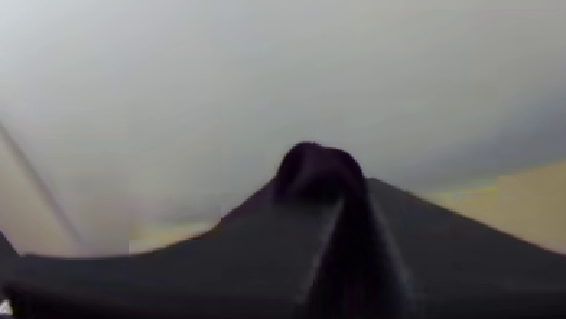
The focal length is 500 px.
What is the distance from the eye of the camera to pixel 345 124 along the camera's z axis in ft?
2.414

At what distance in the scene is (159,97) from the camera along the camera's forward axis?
0.868 meters

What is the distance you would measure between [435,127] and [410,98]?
5.7 centimetres

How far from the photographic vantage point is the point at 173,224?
3.597 ft

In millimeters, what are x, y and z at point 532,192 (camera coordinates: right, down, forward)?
(297, 50, 549)

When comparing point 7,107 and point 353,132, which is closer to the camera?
point 353,132

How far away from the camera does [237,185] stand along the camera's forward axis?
3.017 feet

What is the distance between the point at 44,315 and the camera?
0.045m

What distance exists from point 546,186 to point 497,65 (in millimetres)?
168

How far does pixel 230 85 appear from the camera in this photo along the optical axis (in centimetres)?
78.2

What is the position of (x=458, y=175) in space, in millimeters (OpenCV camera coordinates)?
(259, 29, 710)

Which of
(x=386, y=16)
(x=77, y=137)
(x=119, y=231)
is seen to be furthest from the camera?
(x=119, y=231)

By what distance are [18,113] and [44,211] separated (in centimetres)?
34.7

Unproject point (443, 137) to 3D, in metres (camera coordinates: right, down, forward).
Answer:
(0.227, -0.027, 0.680)

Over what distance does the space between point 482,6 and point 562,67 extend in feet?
0.431

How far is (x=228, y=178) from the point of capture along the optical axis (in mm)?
920

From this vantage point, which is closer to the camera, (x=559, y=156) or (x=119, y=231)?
(x=559, y=156)

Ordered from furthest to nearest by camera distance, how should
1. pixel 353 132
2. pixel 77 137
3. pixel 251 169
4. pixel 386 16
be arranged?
pixel 77 137
pixel 251 169
pixel 353 132
pixel 386 16

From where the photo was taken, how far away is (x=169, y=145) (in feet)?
3.067

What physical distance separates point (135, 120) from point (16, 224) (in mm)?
939

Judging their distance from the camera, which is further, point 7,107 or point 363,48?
point 7,107

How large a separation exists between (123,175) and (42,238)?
658mm

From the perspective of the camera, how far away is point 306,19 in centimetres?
65.2
